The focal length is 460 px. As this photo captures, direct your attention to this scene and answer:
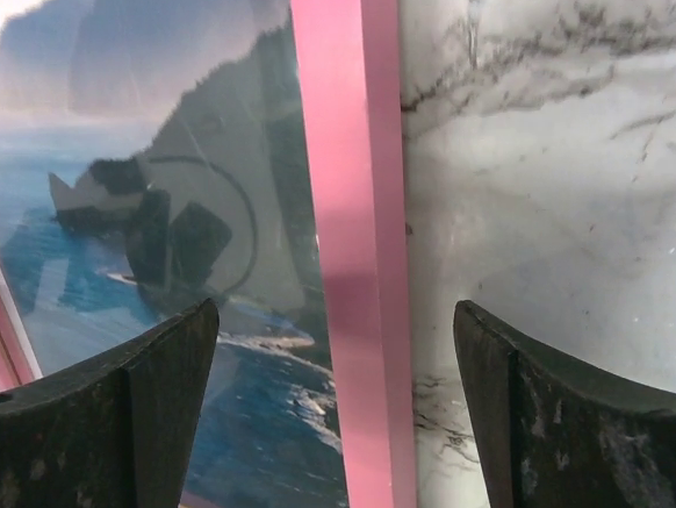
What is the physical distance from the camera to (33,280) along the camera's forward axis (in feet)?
0.954

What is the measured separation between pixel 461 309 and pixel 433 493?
0.102 m

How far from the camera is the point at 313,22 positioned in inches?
4.64

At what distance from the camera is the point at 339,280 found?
152 millimetres

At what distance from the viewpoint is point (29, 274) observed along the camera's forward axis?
289mm

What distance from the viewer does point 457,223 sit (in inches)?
5.65

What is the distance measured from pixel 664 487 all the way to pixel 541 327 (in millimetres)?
94

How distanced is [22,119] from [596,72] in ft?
0.838

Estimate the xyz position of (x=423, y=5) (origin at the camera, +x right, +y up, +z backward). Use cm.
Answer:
(2.4, 6.9, -12.5)

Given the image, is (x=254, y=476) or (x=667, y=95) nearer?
(x=667, y=95)

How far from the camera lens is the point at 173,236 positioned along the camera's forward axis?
0.207 m

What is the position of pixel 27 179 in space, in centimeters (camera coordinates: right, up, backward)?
(-16.9, 4.0, -25.0)

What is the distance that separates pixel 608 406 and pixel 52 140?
25.4 cm

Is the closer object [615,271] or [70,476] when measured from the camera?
[70,476]

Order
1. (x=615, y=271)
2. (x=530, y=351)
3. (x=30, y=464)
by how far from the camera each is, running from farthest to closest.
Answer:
(x=615, y=271), (x=530, y=351), (x=30, y=464)

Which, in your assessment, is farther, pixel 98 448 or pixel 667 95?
pixel 667 95

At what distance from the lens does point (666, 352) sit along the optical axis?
0.126 meters

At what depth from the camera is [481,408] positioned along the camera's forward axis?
11.6 cm

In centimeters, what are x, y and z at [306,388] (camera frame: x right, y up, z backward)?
(-1.4, -6.0, -20.2)

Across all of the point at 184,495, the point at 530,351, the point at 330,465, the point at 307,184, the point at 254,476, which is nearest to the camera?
the point at 530,351

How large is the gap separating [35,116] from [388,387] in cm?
21.2

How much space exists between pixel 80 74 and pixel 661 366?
9.57 inches

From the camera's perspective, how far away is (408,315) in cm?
15.8
